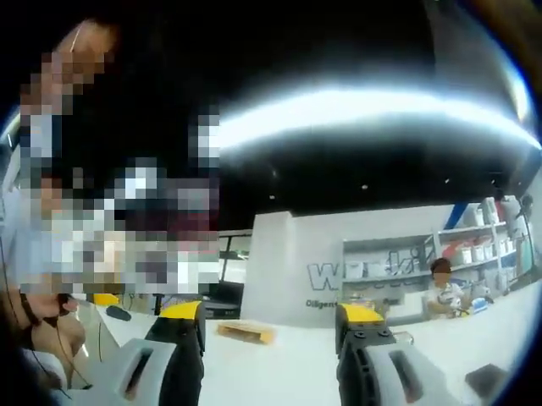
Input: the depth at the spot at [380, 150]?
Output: 82.1 in, roughly.
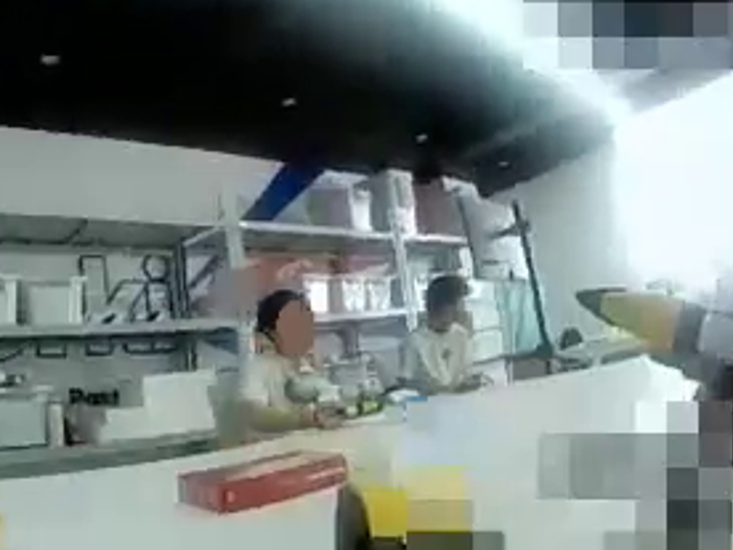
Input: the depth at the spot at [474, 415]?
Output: 57.5 in, roughly.
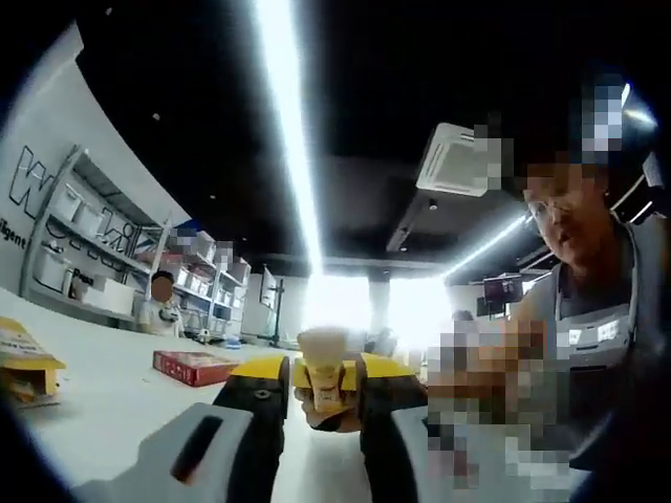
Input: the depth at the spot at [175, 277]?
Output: 97.3 in, roughly.
